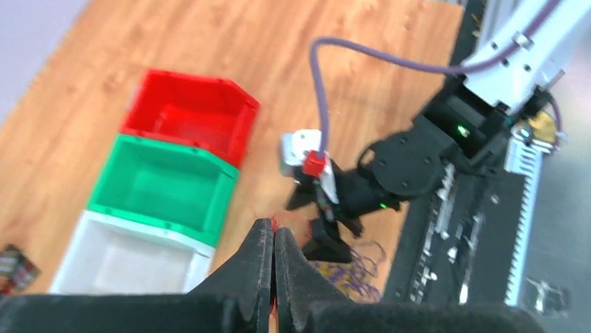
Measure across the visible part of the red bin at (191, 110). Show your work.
True size ≈ 18.4 cm
Edges: (137, 95), (251, 129)
Size in pixels = √((251 - 137)² + (129 - 95)²) = 119 px
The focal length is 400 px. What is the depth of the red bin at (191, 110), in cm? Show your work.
Depth = focal length × true size / size in pixels = 400 × 18.4 / 119 = 61.8 cm
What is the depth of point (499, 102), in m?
0.359
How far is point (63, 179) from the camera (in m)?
0.648
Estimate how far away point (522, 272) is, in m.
0.536
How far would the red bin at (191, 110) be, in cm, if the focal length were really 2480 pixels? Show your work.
Depth = focal length × true size / size in pixels = 2480 × 18.4 / 119 = 383.5 cm
